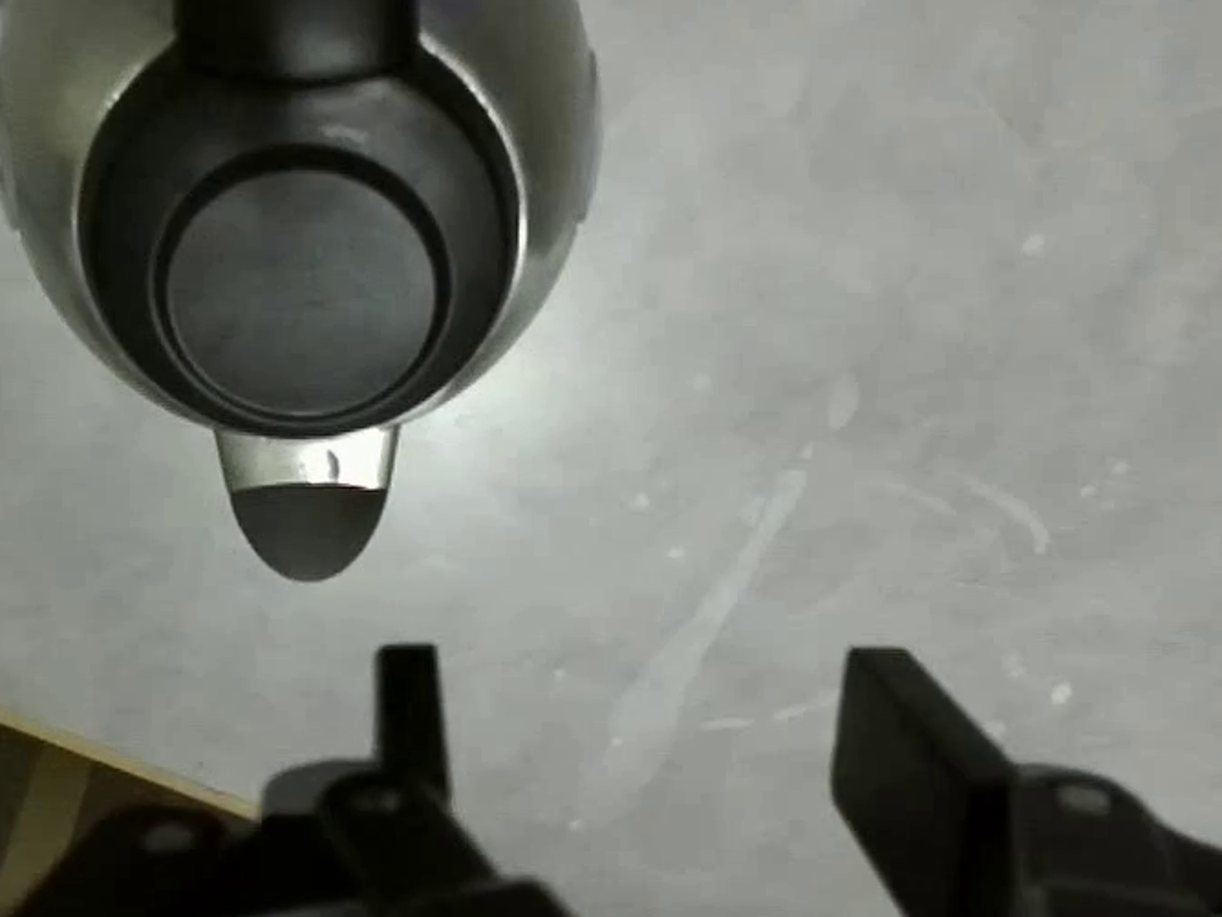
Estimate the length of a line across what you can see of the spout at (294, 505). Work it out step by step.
Physical size ≈ 3.4 cm
Edges: (232, 507), (382, 504)
Apparent size = √((382 - 232)² + (507 - 504)²) = 150 px
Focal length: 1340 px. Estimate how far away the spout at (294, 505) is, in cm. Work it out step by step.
Depth = focal length × physical size / apparent size = 1340 × 3.4 / 150 = 30.4 cm
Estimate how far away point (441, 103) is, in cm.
24.5
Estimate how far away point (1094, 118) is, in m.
0.482
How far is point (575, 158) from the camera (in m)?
0.291
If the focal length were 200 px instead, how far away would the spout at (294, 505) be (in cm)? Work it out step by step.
Depth = focal length × physical size / apparent size = 200 × 3.4 / 150 = 4.5 cm
